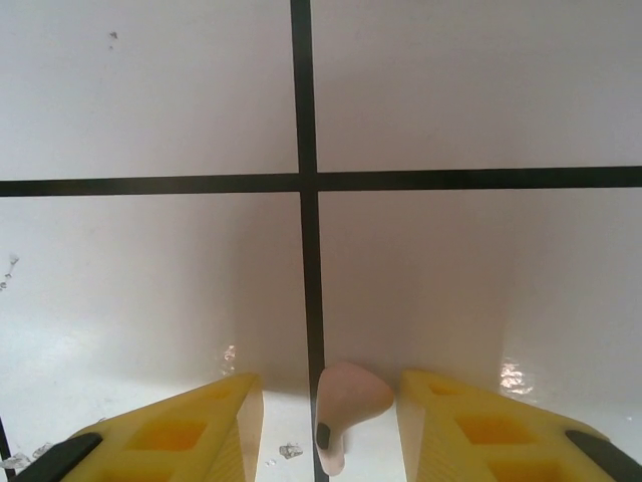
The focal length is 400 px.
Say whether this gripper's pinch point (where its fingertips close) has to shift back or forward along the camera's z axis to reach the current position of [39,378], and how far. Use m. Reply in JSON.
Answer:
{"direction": "forward", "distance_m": 0.019}

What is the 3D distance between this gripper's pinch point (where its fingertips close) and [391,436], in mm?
20

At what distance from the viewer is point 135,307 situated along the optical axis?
10.0cm

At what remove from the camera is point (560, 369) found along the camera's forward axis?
86 millimetres

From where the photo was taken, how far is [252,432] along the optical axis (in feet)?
0.273

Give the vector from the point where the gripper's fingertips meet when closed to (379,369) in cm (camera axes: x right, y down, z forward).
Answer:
(1.2, -0.5, 0.0)

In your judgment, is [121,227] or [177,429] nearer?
[177,429]

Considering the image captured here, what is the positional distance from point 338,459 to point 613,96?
0.095 meters

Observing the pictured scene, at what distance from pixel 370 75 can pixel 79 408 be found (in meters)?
0.117

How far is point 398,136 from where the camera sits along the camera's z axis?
0.079 metres

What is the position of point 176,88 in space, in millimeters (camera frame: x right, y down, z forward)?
(-31, -33, 84)

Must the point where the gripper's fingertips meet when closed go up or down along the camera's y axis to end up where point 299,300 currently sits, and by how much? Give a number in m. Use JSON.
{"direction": "up", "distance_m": 0.022}

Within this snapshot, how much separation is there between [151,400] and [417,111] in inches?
3.88

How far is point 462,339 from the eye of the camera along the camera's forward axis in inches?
3.45

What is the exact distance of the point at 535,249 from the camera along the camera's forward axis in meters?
0.080

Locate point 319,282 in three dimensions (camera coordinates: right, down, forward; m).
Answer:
(0.000, 0.008, 0.090)

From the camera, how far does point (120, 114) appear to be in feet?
0.287

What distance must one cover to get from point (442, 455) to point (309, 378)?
0.042 metres

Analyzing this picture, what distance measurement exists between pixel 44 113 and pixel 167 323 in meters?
0.057

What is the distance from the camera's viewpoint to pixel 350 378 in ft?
0.289

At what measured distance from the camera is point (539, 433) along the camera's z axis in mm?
62

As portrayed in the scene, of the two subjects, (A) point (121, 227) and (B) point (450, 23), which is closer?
(B) point (450, 23)

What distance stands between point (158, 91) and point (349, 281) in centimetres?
5.8

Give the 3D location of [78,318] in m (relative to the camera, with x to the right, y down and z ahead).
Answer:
(-0.064, 0.019, 0.104)
